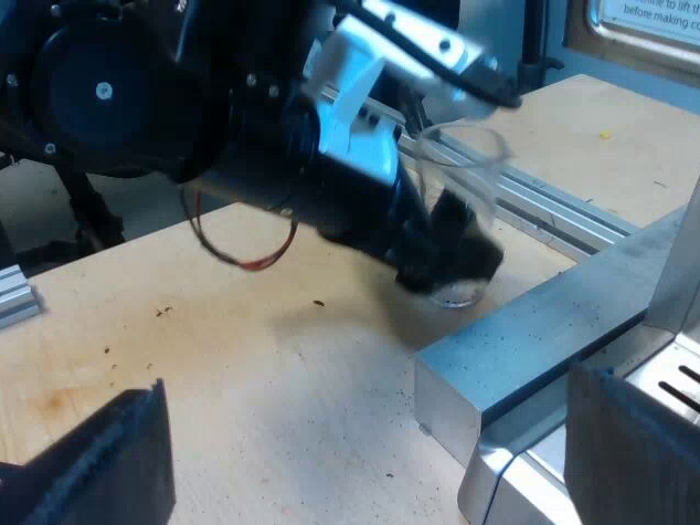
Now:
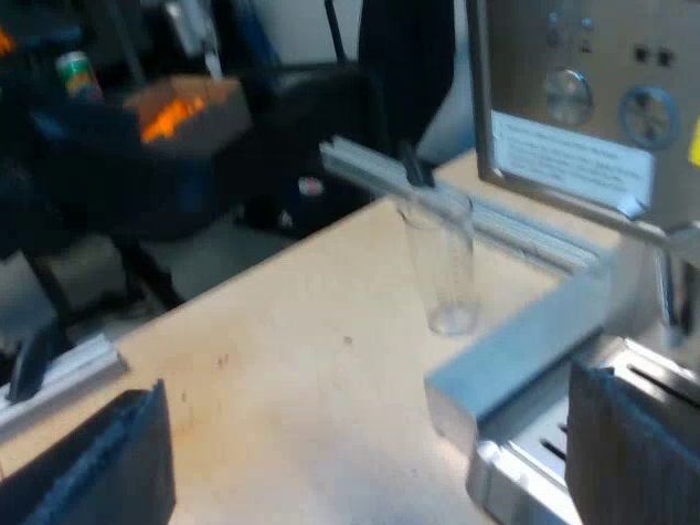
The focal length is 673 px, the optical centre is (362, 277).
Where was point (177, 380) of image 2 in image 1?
[102, 330]
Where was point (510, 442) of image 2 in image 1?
[527, 450]
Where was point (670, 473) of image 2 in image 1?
on the gripper
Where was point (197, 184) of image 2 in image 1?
moved
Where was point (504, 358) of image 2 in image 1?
[519, 343]
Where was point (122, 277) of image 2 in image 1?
[72, 224]
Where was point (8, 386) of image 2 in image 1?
out of view
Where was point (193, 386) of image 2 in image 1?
[123, 339]
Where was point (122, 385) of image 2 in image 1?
[33, 326]
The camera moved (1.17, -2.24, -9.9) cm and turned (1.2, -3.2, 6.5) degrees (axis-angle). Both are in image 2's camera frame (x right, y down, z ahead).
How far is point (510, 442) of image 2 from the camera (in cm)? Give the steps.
Match in image 1: (527, 450)
Lens distortion: small
With the camera's turn undone = (527, 450) rotated by (-1.2, 3.2, -6.5) degrees = (588, 446)
Shift in x = 588 − 510 = 78 px
Pixels from centre = 588 − 362 = 226 px
Depth = (focal length × move right − pixels from centre × move ahead) / shift = (673 × 1.17 − 226 × (-9.9)) / 78 = (787.41 − (-2237.4)) / 78 = 3024.81 / 78 = 38.8 cm
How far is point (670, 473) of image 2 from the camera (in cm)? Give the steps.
Match in image 1: it moves with the camera, so can't triangulate
Estimated depth ≈ 8.0 cm
